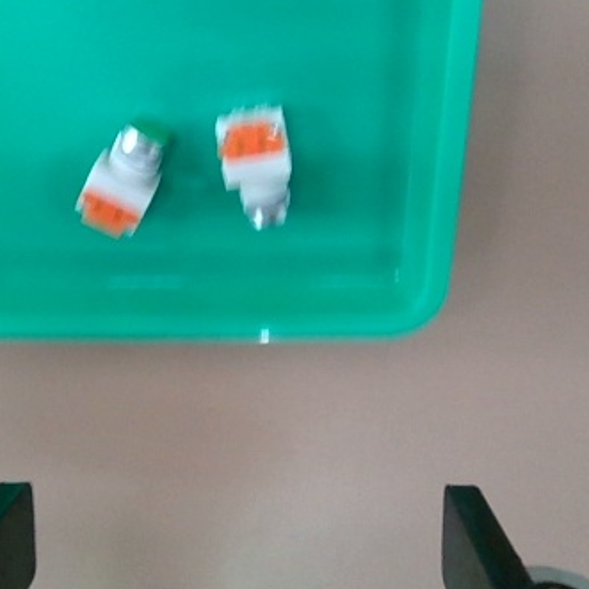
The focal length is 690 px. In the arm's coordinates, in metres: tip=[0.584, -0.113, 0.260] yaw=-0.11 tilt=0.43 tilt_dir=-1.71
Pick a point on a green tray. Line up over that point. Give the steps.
Green tray: at (8, 13)
Spot straight below the gripper: (268, 134)
Gap right in the image: about -0.139 m
Gap up in the image: about 0.060 m
Image right, in the arm's axes = (cos(yaw), sin(yaw)) = (cos(-0.11), sin(-0.11)) = (0.994, -0.110)
Image up, in the arm's axes = (-sin(yaw), cos(yaw)) = (0.110, 0.994)
Move = gap right * image right + gap up * image up = -0.139 * (0.994, -0.110) + 0.060 * (0.110, 0.994) = (-0.132, 0.075) m
Target = tip + move = (0.584, -0.113) + (-0.132, 0.075) = (0.452, -0.038) m
Length of the move = sqrt((-0.132)^2 + 0.075^2) = 0.152 m
Lined up to begin with (within 0.02 m)? 0.152 >= 0.02, so no
